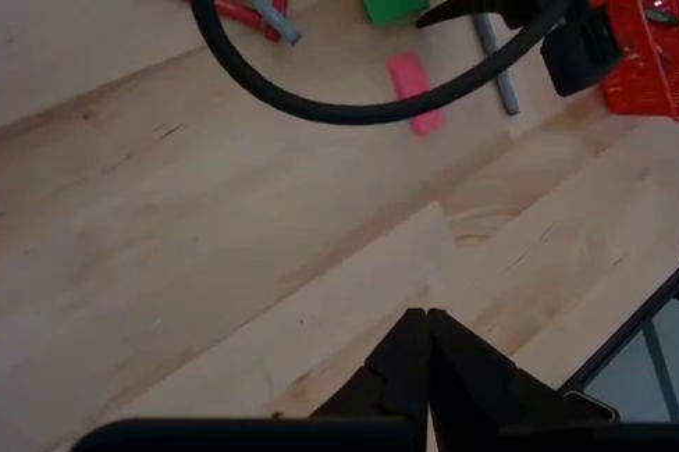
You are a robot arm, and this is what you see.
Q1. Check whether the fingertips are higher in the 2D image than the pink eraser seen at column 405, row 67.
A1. nope

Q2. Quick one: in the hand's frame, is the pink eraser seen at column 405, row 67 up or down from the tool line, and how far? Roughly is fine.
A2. up: 3 in

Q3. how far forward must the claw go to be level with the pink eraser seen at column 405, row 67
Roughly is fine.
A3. 8 in

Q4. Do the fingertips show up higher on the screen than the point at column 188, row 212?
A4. nope

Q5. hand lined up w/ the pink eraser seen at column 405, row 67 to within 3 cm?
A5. nope

